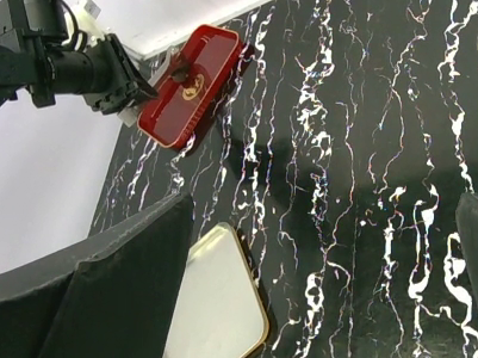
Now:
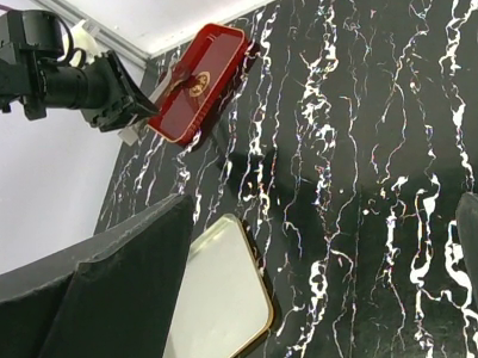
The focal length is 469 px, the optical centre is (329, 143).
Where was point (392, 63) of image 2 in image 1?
[390, 69]
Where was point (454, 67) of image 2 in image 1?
[453, 74]
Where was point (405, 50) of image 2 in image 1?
[403, 55]
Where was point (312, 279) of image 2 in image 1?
[308, 292]
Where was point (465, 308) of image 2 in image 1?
[465, 325]
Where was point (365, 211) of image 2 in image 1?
[362, 222]
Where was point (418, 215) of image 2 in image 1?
[417, 227]
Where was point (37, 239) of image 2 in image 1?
[29, 246]
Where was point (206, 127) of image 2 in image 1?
[200, 131]
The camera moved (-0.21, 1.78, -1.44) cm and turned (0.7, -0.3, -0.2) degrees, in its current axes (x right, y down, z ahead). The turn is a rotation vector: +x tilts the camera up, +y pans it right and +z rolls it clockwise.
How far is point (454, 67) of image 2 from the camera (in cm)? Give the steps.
In image 1: (453, 74)
Lens distortion: small
With the camera's turn undone = (453, 74) rotated by (-0.7, 0.3, 0.2) degrees = (456, 80)
Disparity in y = 80 − 67 = 13 px
Pixels from centre = 80 − 143 = -63 px
Depth = (focal length × move down − pixels from centre × move ahead) ÷ disparity = (469 × 1.78 − (-63) × (-1.44)) ÷ 13 = (834.82 − 90.72) ÷ 13 = 744.1 ÷ 13 = 57.2 cm
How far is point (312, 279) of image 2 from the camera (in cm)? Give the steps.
In image 1: (308, 292)
Lens distortion: small
With the camera's turn undone = (308, 292) rotated by (-0.7, 0.3, 0.2) degrees = (310, 298)
Disparity in y = 298 − 279 = 19 px
Pixels from centre = 298 − 143 = 155 px
Depth = (focal length × move down − pixels from centre × move ahead) ÷ disparity = (469 × 1.78 − 155 × (-1.44)) ÷ 19 = (834.82 − (-223.2)) ÷ 19 = 1058.02 ÷ 19 = 55.7 cm
